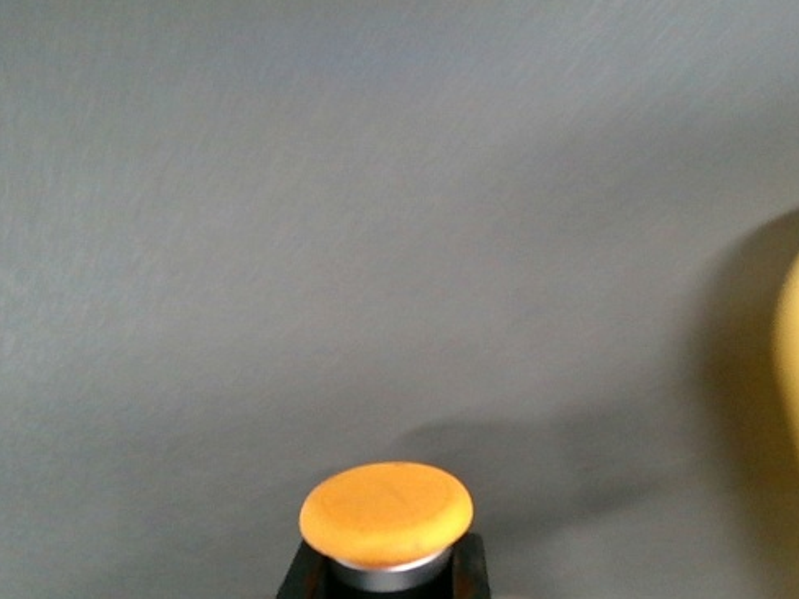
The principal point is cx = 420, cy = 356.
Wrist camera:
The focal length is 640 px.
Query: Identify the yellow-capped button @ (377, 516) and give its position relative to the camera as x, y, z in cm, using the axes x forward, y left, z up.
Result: (13.7, 0.9, -3.5)
